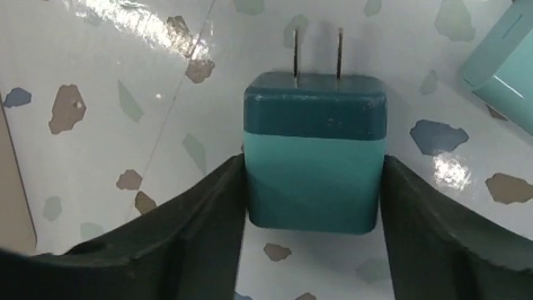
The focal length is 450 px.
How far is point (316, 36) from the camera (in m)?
0.144
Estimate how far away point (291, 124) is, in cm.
12.6
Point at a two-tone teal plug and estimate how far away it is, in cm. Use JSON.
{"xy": [316, 128], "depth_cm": 12.6}
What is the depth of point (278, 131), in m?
0.127
